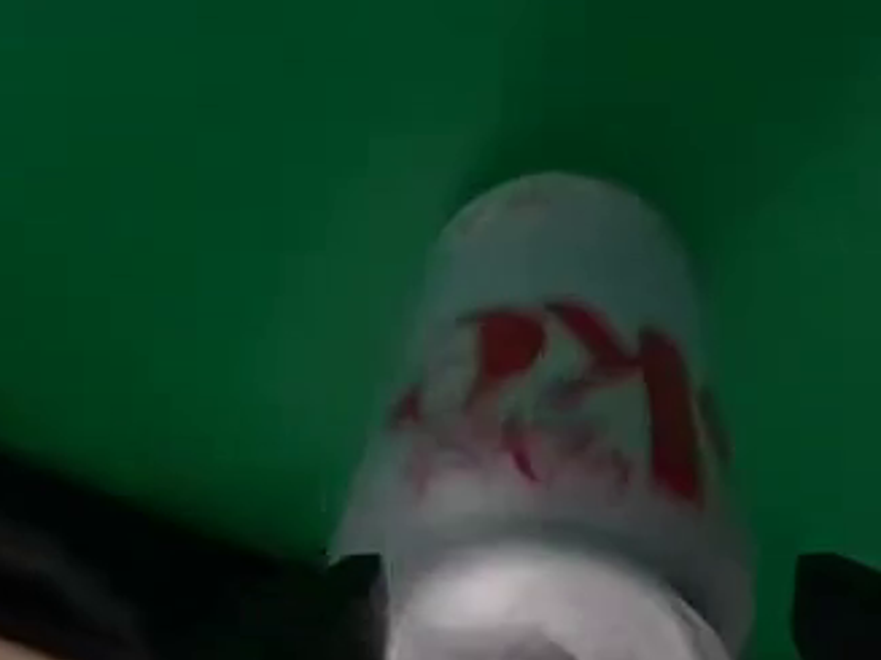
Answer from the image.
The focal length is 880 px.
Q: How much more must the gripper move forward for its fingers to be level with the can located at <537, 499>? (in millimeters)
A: The can located at <537, 499>: 9mm.
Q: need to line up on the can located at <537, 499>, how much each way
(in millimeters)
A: I'd say 6mm left and 10mm up.
